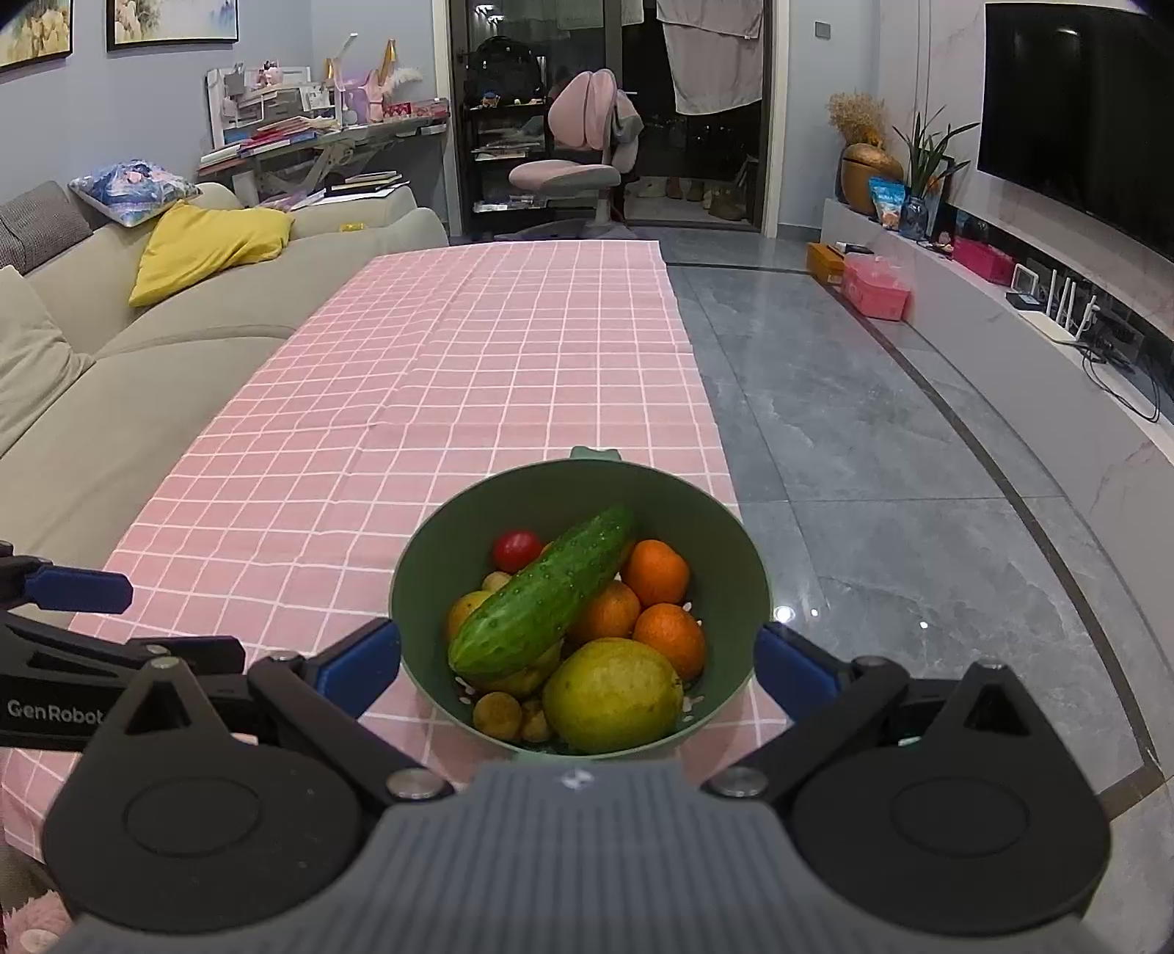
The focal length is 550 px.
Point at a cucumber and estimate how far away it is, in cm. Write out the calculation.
Pixel: (544, 595)
Edge pixels: (522, 569), (571, 626)
Span in pixels = √((571 − 522)² + (626 − 569)²) = 75 px
Actual span ≈ 3.7 cm
Distance = focal length × actual span ÷ span in pixels = 550 × 3.7 ÷ 75 = 27.1 cm
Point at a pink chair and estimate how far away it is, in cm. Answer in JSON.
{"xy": [573, 173], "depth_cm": 197.6}
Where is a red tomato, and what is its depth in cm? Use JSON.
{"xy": [516, 547], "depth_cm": 33.9}
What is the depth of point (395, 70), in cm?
207.9
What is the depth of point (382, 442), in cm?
51.3
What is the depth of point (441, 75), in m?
2.136
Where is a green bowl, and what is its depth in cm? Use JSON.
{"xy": [441, 544], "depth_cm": 31.5}
